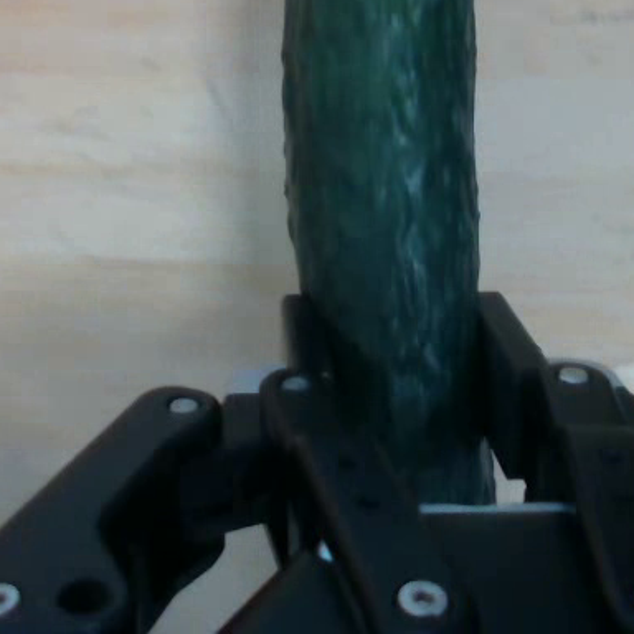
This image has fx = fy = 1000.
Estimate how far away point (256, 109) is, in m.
0.250
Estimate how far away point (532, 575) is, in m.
0.106
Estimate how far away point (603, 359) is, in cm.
23.4
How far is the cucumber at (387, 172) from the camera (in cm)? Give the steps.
True size ≈ 3.4 cm
Opposite edges: (287, 176), (473, 169)
Size in the image = √((473 - 287)² + (176 - 169)²) = 186 px
Distance from the camera = focal length · true size / size in the image = 1000 · 3.4 / 186 = 18.3 cm
